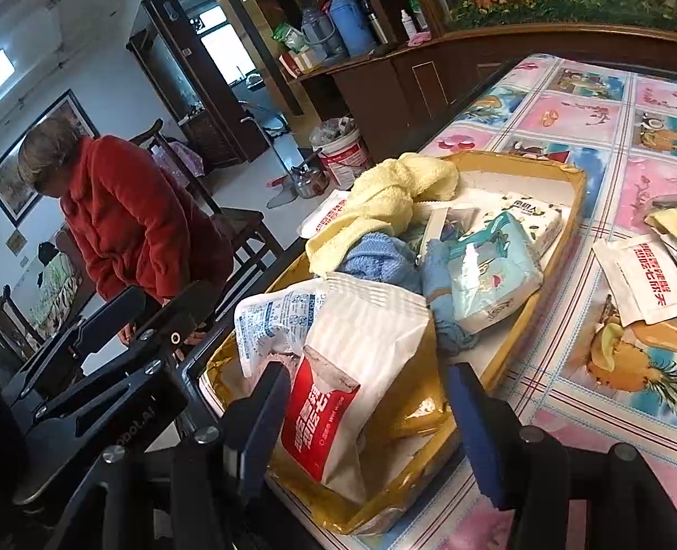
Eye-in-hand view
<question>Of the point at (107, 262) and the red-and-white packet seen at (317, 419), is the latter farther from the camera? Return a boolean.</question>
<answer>False</answer>
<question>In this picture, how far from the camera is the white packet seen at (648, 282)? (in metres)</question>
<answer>I'd say 0.15 metres.</answer>
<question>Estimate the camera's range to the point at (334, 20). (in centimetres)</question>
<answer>135 centimetres.</answer>
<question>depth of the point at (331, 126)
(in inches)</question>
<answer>Estimated at 74 inches.</answer>
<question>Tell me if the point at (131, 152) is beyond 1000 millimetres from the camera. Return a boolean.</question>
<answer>False</answer>
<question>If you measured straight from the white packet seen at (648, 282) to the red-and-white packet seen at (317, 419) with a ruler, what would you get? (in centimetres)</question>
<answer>22 centimetres or so.</answer>
